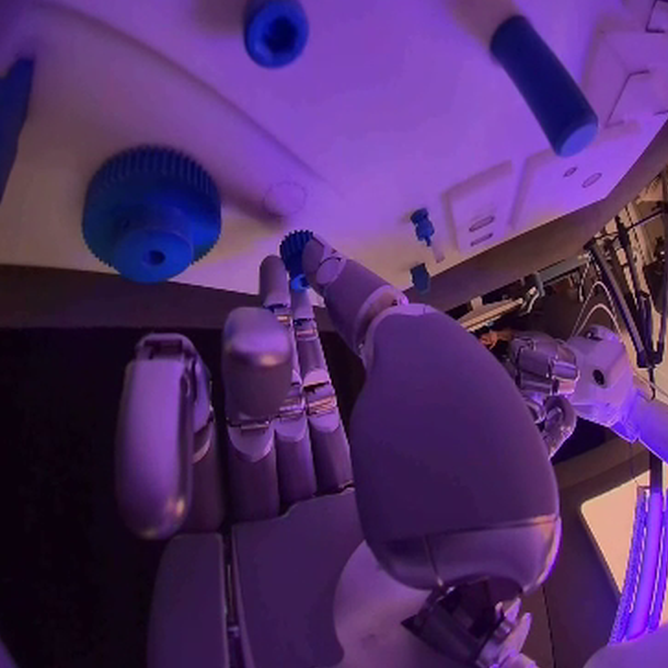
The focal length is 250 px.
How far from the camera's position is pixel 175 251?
0.087 m

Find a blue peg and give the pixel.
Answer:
(275, 26)

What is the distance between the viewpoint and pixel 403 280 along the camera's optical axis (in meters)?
0.292

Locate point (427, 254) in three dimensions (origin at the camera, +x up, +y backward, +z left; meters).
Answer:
(0.067, -0.242, -0.097)

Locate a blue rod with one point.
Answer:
(541, 81)

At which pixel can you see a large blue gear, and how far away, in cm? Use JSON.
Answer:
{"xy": [149, 212], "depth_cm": 7.2}

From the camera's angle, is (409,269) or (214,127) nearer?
(214,127)

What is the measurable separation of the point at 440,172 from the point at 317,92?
90mm

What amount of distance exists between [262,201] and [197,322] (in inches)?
6.14

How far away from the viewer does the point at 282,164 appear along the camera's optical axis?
98 mm

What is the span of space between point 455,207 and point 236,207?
138 millimetres

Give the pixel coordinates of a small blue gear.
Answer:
[299,249]

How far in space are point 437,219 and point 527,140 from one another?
0.276 feet

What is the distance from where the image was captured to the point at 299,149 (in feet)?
0.292

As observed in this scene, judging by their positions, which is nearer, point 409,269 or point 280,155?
point 280,155

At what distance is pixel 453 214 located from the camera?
6.36 inches

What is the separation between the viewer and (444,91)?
7.6cm

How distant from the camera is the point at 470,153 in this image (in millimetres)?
114

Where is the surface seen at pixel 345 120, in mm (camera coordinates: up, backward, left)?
(66, -83, -3)

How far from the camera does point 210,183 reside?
8.9 centimetres

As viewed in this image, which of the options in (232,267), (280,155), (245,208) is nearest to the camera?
(280,155)
